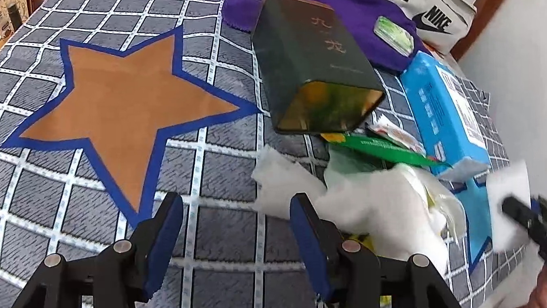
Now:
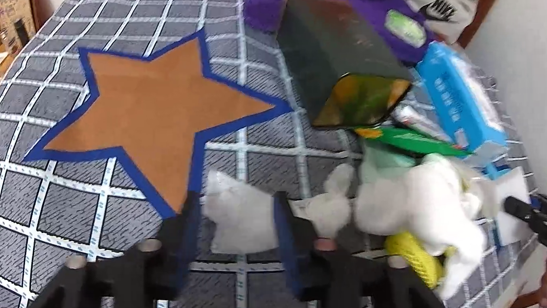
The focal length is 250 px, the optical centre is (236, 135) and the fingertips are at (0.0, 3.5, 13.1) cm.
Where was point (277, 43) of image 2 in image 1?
[252, 43]
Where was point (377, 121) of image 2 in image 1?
[348, 128]
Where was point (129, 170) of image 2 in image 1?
[94, 162]
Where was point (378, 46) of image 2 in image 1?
[351, 53]
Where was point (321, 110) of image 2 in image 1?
[284, 115]
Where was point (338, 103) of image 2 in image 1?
[306, 107]
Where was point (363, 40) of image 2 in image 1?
[335, 46]
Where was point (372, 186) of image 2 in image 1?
[334, 193]
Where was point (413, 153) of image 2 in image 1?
[383, 163]
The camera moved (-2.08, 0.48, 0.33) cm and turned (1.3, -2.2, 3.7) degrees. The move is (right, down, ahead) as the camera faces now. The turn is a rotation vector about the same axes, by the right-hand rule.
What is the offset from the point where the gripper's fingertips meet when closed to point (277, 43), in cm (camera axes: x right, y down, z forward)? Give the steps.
In image 1: (252, 43)
Lens distortion: too large to triangulate
Estimated depth ≈ 23.9 cm
Right of the camera ≈ 4.1 cm
Down from the camera ≈ -9.4 cm
Offset = (right, down, depth) − fingertips = (4.1, -9.4, 23.9) − (0.0, 3.5, 13.1) = (4.1, -12.9, 10.8) cm
Between the fingers? no
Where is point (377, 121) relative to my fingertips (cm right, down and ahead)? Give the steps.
In image 1: (348, 128)
Lens distortion: too large to triangulate
Estimated depth ≈ 19.7 cm
Right of the camera ≈ 12.6 cm
Down from the camera ≈ -1.3 cm
Offset = (right, down, depth) − fingertips = (12.6, -1.3, 19.7) − (0.0, 3.5, 13.1) = (12.6, -4.8, 6.6) cm
Between the fingers? no
